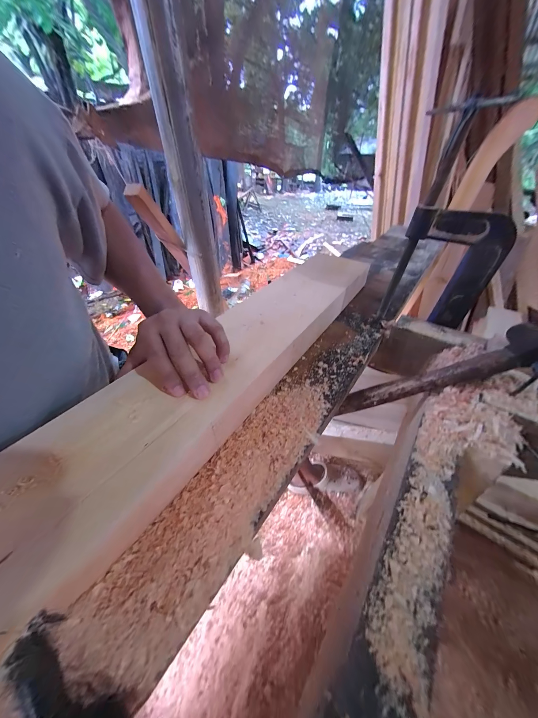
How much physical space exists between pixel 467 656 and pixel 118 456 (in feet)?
2.081

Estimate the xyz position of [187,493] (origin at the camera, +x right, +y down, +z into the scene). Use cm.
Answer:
(-7.6, 12.5, 21.2)

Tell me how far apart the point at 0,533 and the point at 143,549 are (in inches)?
3.62

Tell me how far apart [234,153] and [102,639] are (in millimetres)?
1331

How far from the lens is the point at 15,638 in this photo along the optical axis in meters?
0.128

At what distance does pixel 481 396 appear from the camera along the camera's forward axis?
10.59 inches

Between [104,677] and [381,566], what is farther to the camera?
[381,566]

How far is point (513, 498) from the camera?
0.565 meters

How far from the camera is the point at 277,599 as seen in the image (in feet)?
1.590

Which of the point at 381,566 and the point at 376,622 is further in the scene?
the point at 381,566

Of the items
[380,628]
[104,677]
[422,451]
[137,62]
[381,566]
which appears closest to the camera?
[104,677]

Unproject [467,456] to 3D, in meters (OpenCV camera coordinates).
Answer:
(0.214, 0.105, 0.246)

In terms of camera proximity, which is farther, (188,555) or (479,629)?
(479,629)

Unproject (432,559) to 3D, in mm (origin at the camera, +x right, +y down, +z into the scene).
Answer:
(129, 158, 180)

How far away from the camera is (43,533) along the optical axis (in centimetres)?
15.1

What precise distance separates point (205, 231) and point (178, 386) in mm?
579

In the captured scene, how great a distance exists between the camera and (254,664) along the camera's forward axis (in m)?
0.394

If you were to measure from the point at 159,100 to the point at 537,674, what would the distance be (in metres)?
1.183

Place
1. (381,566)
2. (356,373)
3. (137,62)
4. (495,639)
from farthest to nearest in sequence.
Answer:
(137,62), (495,639), (356,373), (381,566)

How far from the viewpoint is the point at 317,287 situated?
41.0 cm

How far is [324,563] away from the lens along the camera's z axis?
0.531 m

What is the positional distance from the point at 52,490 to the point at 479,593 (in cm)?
69.0

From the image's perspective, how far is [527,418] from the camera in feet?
0.808
